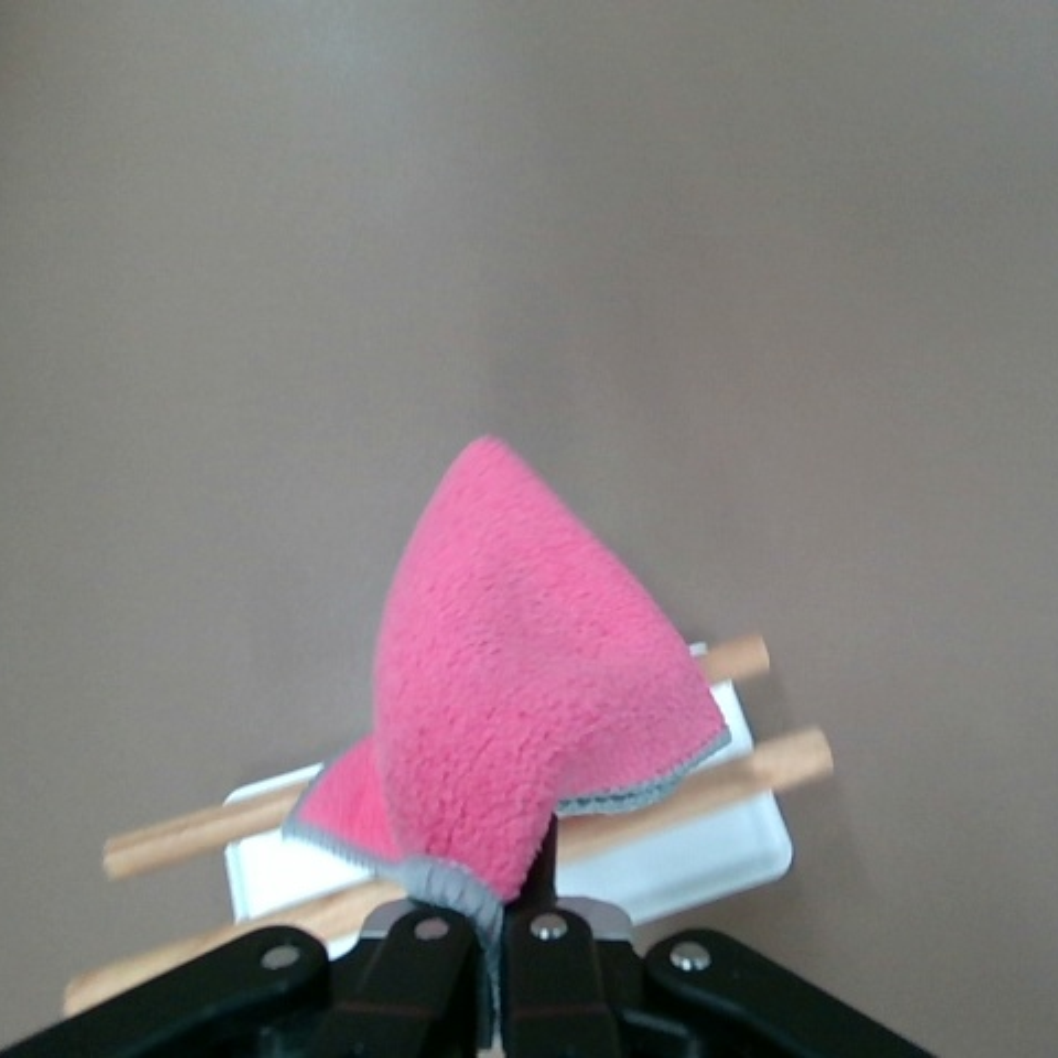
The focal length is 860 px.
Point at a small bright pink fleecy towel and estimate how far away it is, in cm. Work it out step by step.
Position in the image: (541, 693)
Endpoints: (380, 630), (677, 779)
Size in pixels = √((677 - 380)² + (779 - 630)²) = 332 px
Physical size ≈ 6.2 cm
Depth = focal length · physical size / size in pixels = 860 · 6.2 / 332 = 16.1 cm
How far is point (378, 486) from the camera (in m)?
0.443
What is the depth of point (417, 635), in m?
0.154
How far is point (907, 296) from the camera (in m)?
0.464
